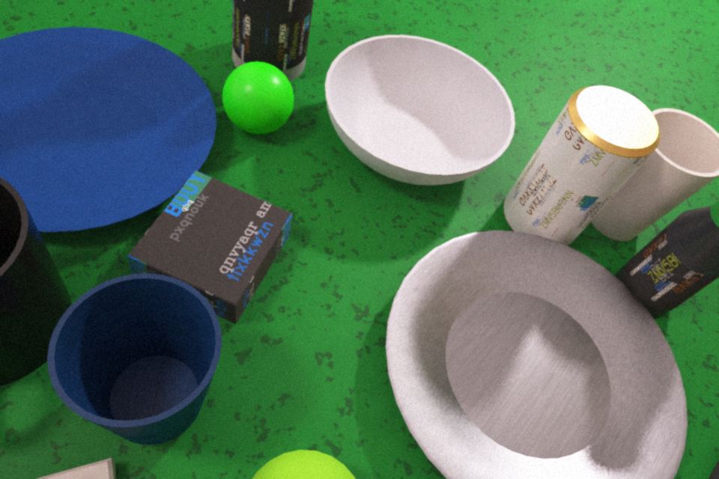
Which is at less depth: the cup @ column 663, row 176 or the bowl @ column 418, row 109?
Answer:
cup
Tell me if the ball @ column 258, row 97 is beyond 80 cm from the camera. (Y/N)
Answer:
N
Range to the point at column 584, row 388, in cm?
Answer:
40.5
